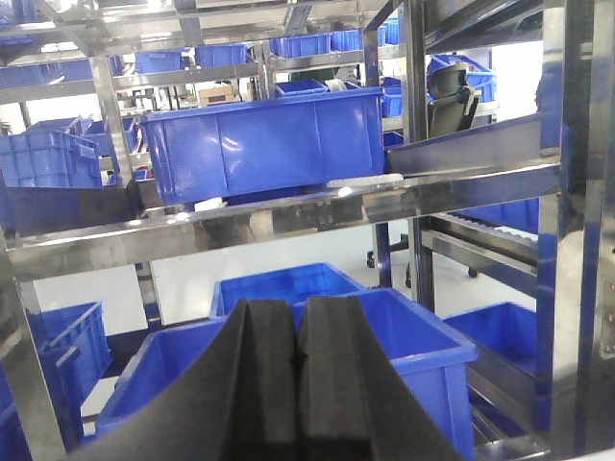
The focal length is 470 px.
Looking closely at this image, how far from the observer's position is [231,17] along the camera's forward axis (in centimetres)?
99.2

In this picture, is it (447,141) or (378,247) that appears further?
(378,247)

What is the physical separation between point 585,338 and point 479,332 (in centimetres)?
96.4

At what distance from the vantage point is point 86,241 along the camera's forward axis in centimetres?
48.3

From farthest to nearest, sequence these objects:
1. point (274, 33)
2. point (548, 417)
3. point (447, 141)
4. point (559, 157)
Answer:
point (274, 33) → point (447, 141) → point (548, 417) → point (559, 157)

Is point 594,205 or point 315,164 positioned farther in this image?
point 315,164

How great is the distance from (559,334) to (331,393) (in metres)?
0.64

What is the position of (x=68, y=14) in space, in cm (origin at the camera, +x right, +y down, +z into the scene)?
(-41.3, -35.2, 87.1)

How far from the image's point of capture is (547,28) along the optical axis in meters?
0.54

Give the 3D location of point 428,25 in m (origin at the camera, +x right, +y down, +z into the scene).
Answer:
(0.318, -0.443, 1.156)

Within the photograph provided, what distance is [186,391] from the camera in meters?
0.08

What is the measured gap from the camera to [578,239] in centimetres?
57.5

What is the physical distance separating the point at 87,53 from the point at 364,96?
61.6 cm

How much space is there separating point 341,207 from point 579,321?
352 mm

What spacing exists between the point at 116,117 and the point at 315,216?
0.78 metres

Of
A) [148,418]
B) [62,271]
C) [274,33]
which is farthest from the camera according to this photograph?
[274,33]

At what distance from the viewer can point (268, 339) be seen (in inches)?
3.83

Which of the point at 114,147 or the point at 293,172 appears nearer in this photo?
the point at 293,172

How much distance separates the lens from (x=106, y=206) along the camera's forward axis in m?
0.93

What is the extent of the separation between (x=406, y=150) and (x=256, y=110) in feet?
1.27

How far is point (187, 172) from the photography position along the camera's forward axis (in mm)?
887

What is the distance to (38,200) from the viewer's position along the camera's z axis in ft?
2.02

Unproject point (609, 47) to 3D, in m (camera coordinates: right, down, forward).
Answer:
(0.341, -0.176, 0.521)
